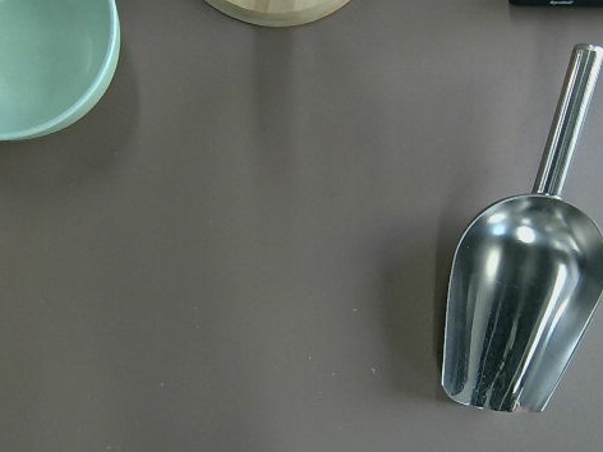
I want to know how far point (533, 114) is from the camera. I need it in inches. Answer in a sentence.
The camera is 15.7 inches from point (533, 114).

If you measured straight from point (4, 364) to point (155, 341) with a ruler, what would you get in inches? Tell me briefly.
3.9 inches

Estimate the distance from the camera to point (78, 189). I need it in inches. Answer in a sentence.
That's 15.8 inches.

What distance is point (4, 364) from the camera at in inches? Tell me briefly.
15.6 inches, roughly.

